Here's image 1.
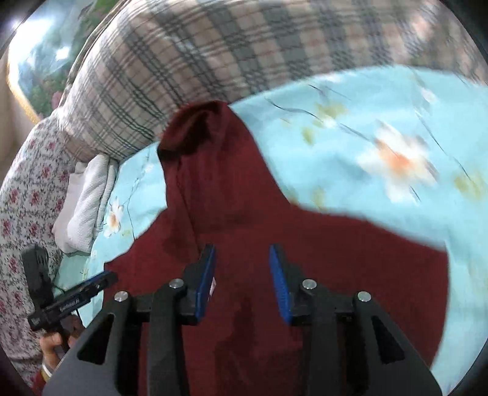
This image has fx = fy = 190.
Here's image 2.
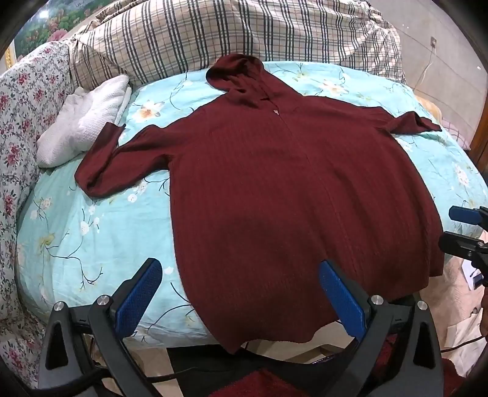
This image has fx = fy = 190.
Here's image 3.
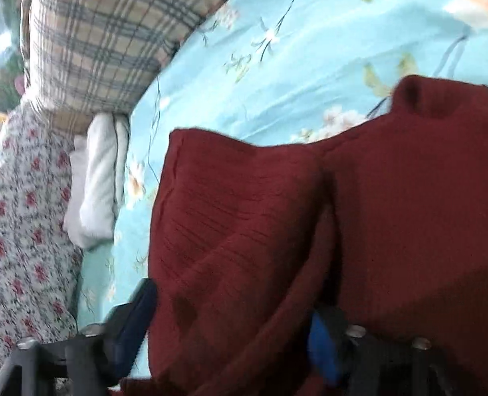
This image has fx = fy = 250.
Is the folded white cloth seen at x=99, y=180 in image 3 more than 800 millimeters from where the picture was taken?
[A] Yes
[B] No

B

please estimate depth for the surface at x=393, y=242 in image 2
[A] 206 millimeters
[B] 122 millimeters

A

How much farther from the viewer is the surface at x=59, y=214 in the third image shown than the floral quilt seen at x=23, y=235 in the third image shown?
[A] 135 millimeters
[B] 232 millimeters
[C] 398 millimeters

A

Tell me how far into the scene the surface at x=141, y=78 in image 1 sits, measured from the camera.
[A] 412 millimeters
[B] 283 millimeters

B

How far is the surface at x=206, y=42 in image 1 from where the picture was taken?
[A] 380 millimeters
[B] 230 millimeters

B

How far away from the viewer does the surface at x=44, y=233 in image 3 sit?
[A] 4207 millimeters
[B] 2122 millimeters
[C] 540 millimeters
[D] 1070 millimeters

C

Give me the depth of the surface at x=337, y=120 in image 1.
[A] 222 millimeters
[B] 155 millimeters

A

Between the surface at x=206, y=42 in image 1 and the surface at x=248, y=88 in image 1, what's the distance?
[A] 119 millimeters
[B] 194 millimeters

A

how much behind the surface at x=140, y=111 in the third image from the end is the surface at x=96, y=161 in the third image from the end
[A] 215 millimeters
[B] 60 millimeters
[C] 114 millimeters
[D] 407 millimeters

C

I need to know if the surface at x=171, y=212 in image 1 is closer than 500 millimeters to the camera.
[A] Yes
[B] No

A

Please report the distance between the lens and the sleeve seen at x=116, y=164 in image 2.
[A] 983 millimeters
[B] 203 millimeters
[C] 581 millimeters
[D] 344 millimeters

D

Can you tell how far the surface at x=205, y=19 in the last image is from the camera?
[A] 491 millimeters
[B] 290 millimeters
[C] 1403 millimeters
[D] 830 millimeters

B

